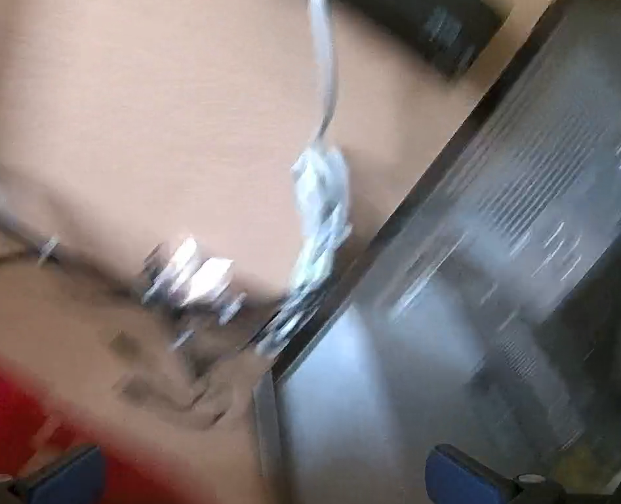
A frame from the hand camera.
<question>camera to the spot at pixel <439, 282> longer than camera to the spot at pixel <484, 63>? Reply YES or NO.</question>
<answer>NO</answer>
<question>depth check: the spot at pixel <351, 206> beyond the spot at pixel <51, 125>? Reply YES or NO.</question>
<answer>YES</answer>
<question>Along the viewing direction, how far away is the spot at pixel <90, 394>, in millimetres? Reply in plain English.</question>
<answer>The camera is 305 millimetres from the spot at pixel <90, 394>.</answer>
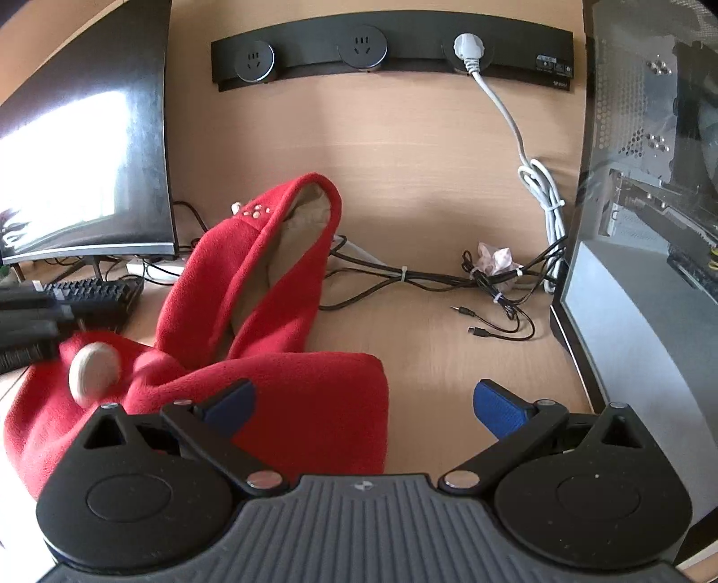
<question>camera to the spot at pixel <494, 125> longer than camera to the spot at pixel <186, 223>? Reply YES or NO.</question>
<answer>NO</answer>
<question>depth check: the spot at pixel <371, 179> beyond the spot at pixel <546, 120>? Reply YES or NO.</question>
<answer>YES</answer>
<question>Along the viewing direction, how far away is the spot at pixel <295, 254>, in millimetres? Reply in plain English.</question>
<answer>The camera is 283 millimetres from the spot at pixel <295, 254>.</answer>
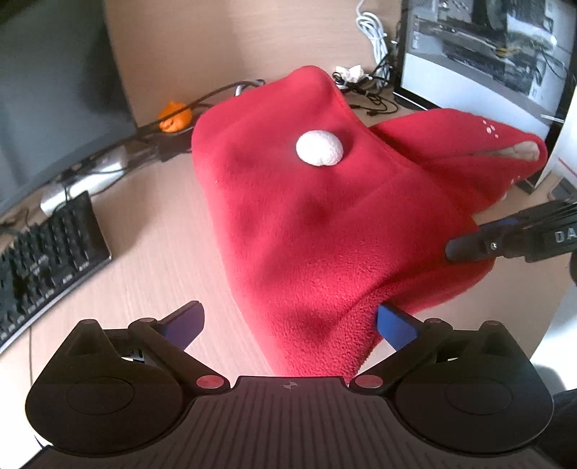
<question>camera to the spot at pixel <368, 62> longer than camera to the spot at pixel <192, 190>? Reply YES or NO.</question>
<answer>YES</answer>
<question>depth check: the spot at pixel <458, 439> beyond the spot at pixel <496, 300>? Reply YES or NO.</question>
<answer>NO</answer>
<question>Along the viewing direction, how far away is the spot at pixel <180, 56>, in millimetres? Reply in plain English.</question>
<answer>The camera is 335 millimetres from the spot at pixel <180, 56>.</answer>
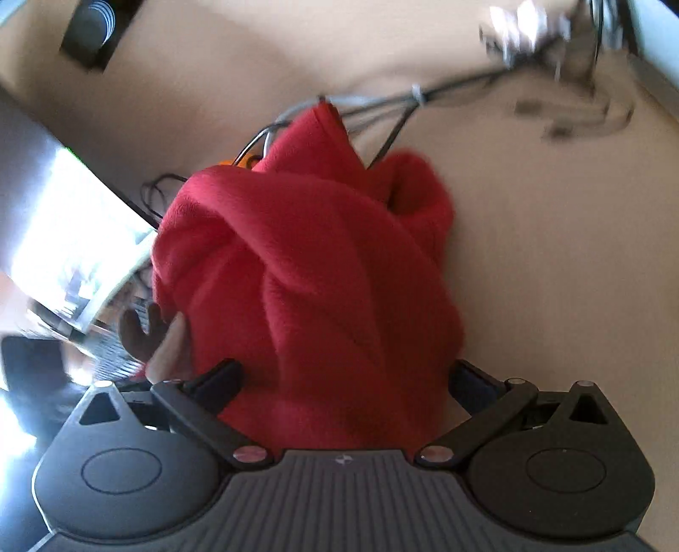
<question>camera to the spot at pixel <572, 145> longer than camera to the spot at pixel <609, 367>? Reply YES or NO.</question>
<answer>YES</answer>
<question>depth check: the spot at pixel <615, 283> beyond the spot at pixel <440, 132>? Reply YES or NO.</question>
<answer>NO</answer>
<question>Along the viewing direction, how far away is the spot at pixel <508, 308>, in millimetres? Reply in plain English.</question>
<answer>The camera is 151 millimetres from the spot at pixel <508, 308>.</answer>
